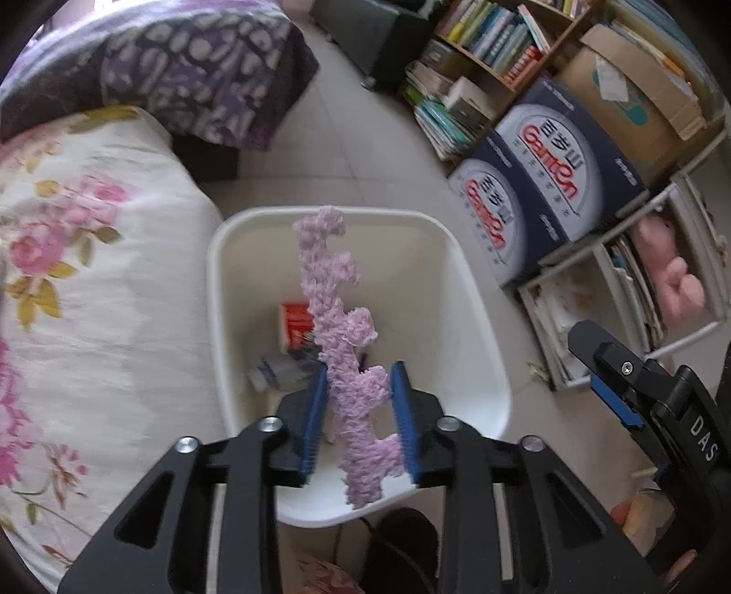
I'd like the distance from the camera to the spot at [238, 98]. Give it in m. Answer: 0.280 meters
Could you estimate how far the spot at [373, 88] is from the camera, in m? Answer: 0.903 meters
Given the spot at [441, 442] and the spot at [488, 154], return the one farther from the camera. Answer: the spot at [488, 154]
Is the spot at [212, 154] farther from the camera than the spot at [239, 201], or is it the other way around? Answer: the spot at [239, 201]
